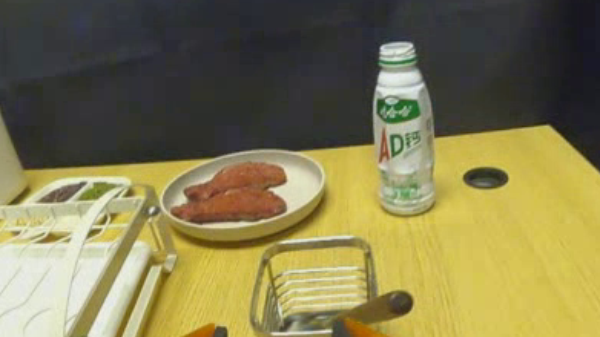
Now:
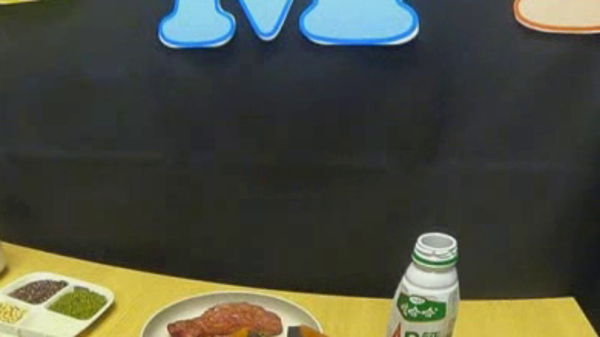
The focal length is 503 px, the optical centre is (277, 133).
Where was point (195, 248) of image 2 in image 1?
[199, 131]
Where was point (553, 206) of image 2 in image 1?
[508, 43]
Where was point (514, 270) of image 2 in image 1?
[486, 102]
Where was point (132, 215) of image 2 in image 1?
[137, 112]
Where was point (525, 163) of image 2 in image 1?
[474, 7]
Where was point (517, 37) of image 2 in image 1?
out of view
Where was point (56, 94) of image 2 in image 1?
[49, 18]
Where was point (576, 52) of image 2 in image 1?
out of view
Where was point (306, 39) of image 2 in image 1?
out of view
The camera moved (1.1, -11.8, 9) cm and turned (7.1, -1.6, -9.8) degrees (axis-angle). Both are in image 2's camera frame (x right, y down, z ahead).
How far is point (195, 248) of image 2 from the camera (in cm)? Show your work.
In image 1: (199, 131)
Lens distortion: too large to triangulate
Depth ≈ 71.7 cm
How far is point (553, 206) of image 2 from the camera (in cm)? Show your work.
In image 1: (508, 43)
Lens distortion: too large to triangulate
Depth ≈ 59.5 cm
